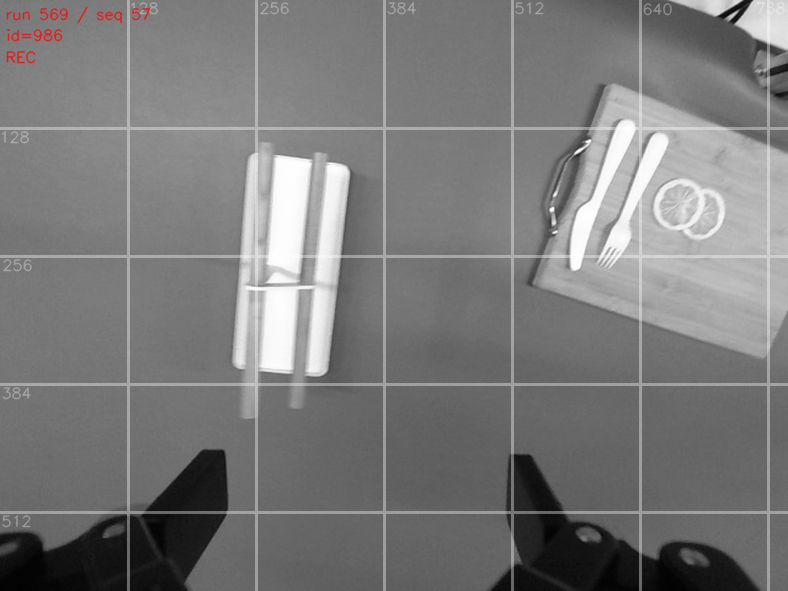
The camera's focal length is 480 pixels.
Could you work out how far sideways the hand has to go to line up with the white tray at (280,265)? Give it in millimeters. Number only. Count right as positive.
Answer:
-111
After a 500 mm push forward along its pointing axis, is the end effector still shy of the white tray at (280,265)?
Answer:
Nope
